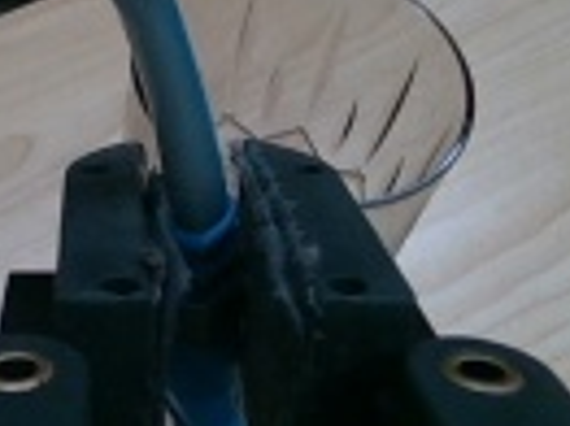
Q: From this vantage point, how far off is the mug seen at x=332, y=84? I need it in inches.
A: The depth is 10.3 in.
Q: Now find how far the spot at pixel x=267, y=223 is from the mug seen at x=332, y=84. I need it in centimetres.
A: Just about 17.1 cm.
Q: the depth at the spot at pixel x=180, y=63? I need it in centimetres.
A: Looks like 8.8 cm.
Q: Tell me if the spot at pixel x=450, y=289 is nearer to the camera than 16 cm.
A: no
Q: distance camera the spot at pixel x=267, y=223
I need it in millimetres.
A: About 95 mm.
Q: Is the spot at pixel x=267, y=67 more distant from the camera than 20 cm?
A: yes
